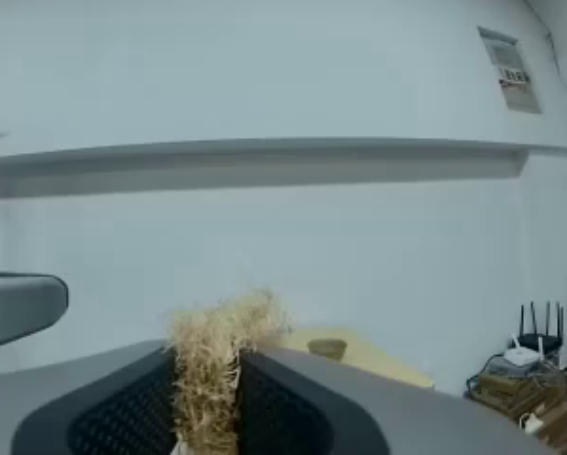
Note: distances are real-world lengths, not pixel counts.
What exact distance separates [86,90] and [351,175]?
115.5cm

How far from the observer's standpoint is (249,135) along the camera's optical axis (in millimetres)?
995

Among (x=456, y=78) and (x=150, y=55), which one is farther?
(x=456, y=78)

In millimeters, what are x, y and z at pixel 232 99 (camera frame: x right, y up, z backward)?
(-176, 476, -988)

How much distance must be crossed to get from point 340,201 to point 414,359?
79.4 cm

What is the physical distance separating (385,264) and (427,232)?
0.862ft

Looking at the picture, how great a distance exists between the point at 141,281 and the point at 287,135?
0.795 metres

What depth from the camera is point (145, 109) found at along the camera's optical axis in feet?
2.982

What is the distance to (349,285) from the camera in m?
1.210

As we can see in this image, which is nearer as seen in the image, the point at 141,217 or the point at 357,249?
the point at 141,217

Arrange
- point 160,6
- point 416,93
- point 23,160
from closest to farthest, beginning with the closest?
1. point 23,160
2. point 160,6
3. point 416,93

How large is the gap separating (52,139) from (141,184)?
1.321 ft

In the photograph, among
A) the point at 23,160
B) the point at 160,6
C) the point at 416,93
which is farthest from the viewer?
the point at 416,93

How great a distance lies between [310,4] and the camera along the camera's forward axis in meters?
1.096

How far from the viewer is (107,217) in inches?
39.25

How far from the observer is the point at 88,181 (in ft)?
3.222

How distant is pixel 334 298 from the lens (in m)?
1.192

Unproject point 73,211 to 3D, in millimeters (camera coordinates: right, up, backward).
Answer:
(-852, 54, -961)

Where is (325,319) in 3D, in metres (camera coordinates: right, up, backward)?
(0.176, -0.373, -1.178)

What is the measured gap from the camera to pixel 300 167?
1192 mm

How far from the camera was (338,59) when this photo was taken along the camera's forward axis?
110.1 centimetres

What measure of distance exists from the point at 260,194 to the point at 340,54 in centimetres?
68.5

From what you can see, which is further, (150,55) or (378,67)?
(378,67)
